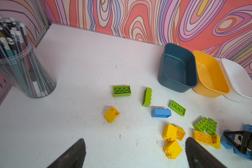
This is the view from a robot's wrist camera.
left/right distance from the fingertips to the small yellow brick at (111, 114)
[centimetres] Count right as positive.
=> -6.5
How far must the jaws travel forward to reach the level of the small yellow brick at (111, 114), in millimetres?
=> 179
